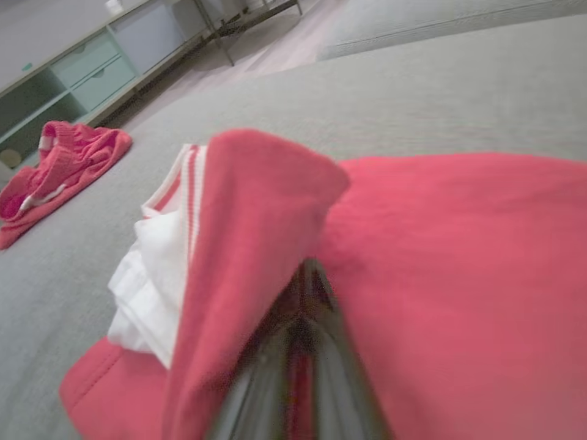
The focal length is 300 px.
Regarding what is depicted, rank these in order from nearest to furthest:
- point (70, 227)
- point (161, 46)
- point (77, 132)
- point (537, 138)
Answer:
point (537, 138)
point (70, 227)
point (77, 132)
point (161, 46)

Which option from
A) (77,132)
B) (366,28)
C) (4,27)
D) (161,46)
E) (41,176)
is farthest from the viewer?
(161,46)

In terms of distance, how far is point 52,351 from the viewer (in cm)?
18.7

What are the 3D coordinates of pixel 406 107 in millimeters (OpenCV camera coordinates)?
(71, -70, 193)

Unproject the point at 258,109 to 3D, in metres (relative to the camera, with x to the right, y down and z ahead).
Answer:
(-0.033, -0.104, 0.295)

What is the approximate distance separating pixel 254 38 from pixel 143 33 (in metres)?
0.74

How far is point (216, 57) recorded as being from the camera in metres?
2.34

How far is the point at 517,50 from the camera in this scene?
0.20 metres

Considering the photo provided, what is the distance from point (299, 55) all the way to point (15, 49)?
63.09 inches

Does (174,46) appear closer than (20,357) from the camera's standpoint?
No

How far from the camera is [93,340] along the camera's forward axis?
0.17 meters

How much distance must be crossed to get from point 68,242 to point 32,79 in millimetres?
2074

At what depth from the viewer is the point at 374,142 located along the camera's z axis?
180 millimetres

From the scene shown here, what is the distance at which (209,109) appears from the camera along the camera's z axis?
365 millimetres

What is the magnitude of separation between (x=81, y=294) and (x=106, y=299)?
33 mm

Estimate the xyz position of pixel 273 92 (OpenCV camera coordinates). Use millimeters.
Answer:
(-20, -129, 316)

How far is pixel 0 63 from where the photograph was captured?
5.444 feet

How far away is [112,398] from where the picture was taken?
12.7 cm

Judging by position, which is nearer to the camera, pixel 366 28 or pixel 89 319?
pixel 89 319

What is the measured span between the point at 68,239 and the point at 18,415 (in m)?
0.15

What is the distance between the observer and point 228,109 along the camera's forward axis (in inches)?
13.09

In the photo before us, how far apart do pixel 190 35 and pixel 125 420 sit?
2762 mm

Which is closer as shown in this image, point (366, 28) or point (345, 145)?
point (345, 145)
